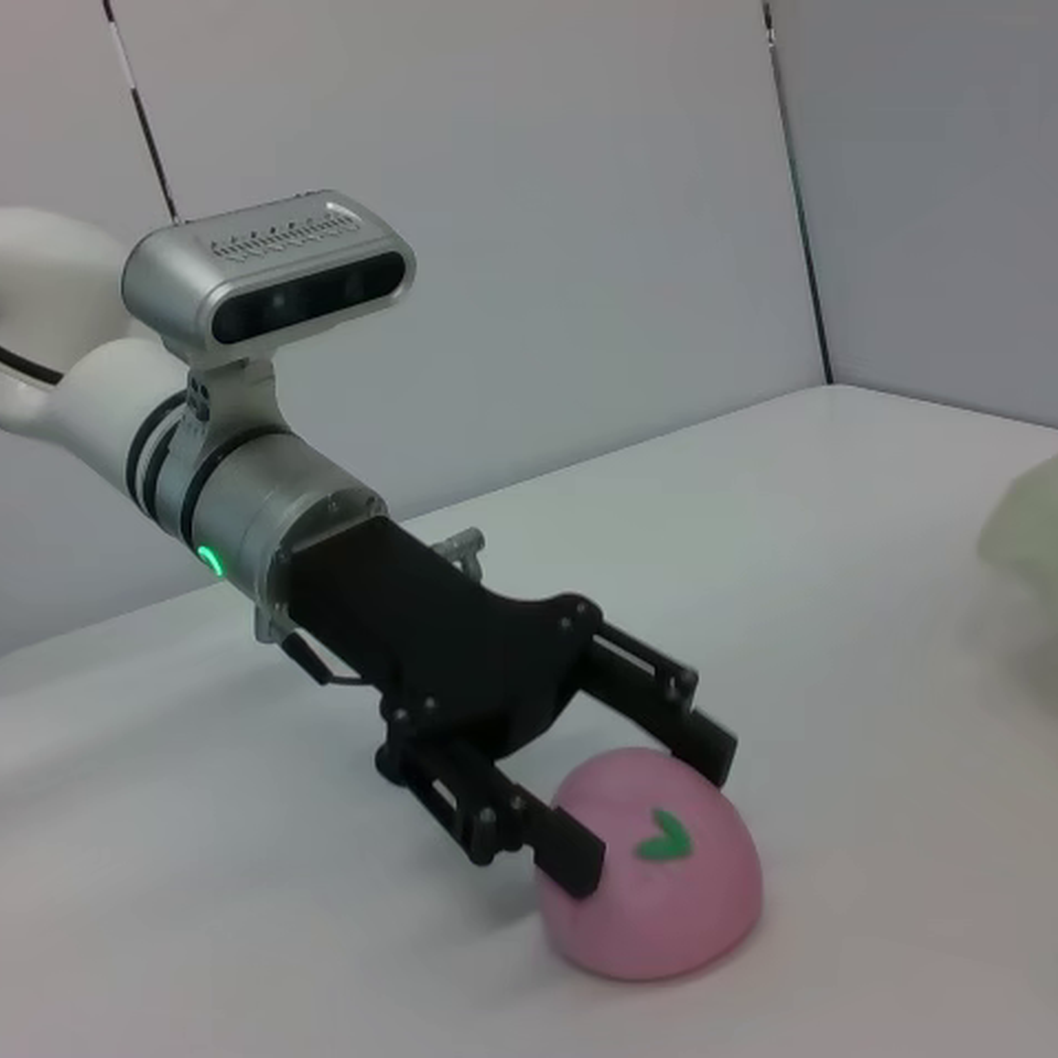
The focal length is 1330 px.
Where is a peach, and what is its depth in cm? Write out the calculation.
Position in the image: (653, 871)
Edges: (649, 750), (649, 981)
Apparent size = 981 - 750 = 231 px
True size ≈ 6.9 cm
Distance from the camera = focal length * true size / apparent size = 1330 * 6.9 / 231 = 39.7 cm
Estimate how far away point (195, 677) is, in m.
0.69
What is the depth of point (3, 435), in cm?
78.7
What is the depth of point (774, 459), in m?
0.80
